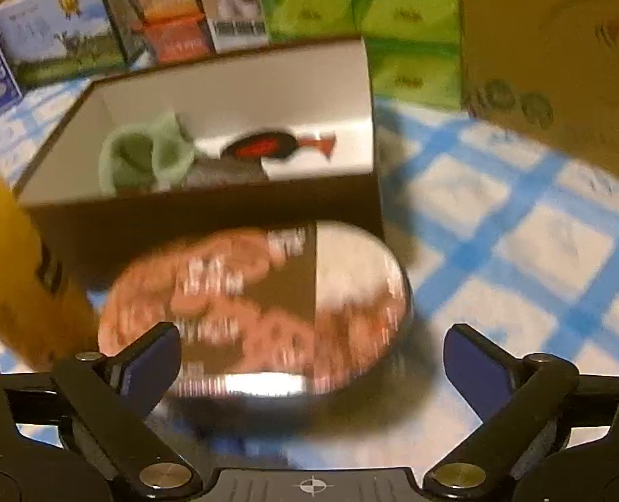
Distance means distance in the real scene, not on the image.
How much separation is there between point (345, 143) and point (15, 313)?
389 mm

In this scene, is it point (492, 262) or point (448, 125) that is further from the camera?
point (448, 125)

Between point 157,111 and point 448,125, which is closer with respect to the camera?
point 448,125

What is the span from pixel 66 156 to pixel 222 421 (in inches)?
13.61

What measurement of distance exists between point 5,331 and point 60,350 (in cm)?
5.0

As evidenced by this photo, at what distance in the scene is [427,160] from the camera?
0.513m

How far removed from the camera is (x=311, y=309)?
1.018 feet

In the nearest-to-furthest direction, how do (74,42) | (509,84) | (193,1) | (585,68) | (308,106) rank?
1. (585,68)
2. (509,84)
3. (308,106)
4. (193,1)
5. (74,42)

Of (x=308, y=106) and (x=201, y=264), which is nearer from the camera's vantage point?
(x=201, y=264)

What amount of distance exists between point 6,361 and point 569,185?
0.582 metres

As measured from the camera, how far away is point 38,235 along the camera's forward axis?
0.337 meters

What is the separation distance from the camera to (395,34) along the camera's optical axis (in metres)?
0.542

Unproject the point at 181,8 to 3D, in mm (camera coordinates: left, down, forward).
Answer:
(214, -399, 745)

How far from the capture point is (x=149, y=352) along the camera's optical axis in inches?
4.74

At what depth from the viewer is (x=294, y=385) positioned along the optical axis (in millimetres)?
277

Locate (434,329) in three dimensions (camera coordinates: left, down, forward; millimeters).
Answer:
(-96, 62, 377)

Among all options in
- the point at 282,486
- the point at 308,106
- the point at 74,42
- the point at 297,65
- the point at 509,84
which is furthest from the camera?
the point at 74,42

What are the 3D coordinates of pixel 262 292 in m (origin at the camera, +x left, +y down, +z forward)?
(0.031, 0.027, 0.326)

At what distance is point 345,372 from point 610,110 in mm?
349

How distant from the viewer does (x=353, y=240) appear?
0.344 m

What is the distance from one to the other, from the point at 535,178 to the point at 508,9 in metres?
0.171

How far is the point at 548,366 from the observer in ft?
0.317

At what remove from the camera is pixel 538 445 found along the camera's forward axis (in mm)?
76
